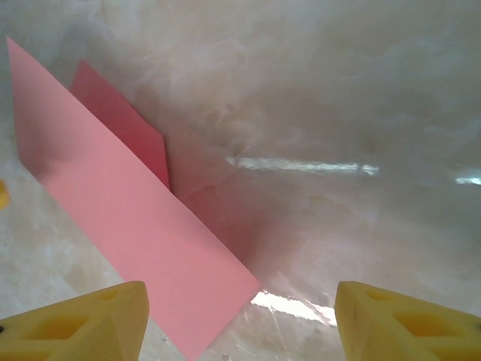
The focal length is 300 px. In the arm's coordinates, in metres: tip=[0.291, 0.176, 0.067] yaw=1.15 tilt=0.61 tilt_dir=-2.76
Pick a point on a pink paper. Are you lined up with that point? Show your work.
Pink paper: pixel (101, 98)
Going straight down, the gripper lands at: (294, 252)
Error right in the picture ≈ -0.127 m
Error up in the picture ≈ 0.088 m
Picture right, in the arm's axes = (cos(yaw), sin(yaw)) = (cos(1.15), sin(1.15)) = (0.408, 0.913)
Picture up, in the arm's axes = (-sin(yaw), cos(yaw)) = (-0.913, 0.408)
Move = error right × picture right + error up × picture up = -0.127 × (0.408, 0.913) + 0.088 × (-0.913, 0.408) = (-0.132, -0.080) m
Target = tip + move = (0.291, 0.176) + (-0.132, -0.080) = (0.159, 0.096) m
Length of the move = √((-0.132)² + (-0.080)²) = 0.154 m
Lined up (within 0.02 m)? 0.154 ≥ 0.02, so no
